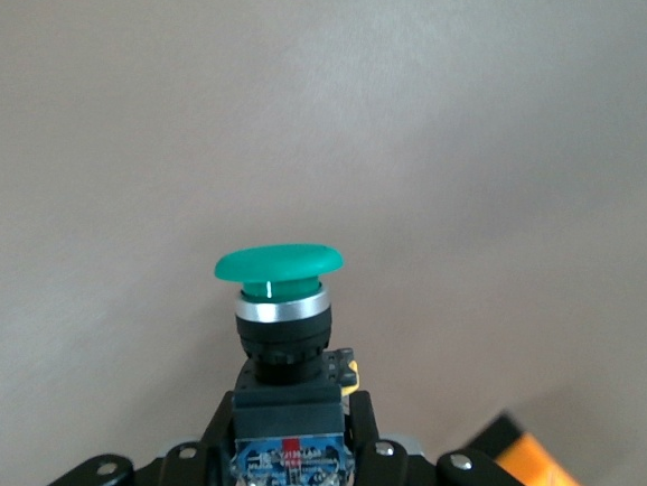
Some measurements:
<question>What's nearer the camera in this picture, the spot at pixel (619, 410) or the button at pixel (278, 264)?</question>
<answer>The button at pixel (278, 264)</answer>
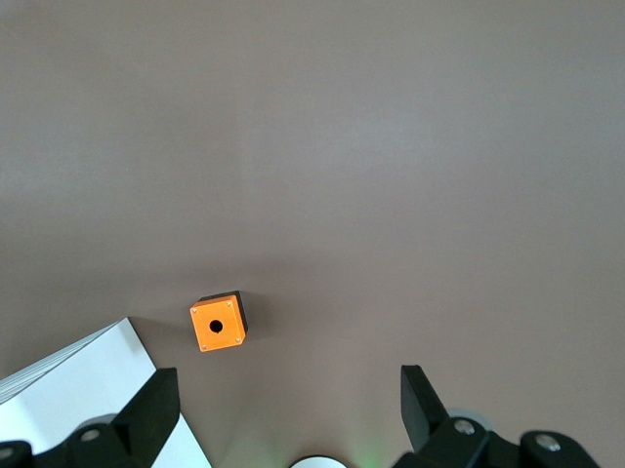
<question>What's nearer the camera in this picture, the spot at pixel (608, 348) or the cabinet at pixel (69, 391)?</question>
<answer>The cabinet at pixel (69, 391)</answer>
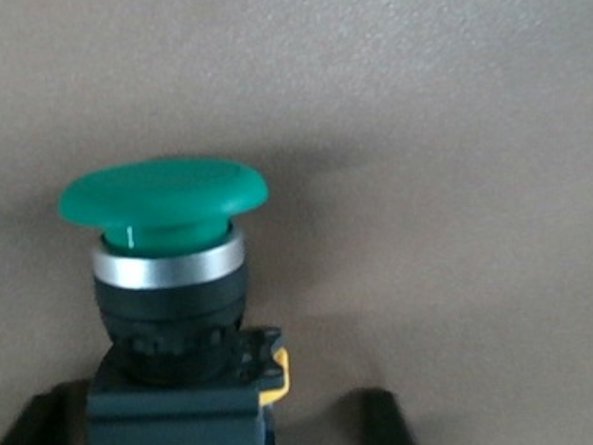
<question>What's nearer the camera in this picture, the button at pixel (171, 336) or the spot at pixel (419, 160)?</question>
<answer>The button at pixel (171, 336)</answer>
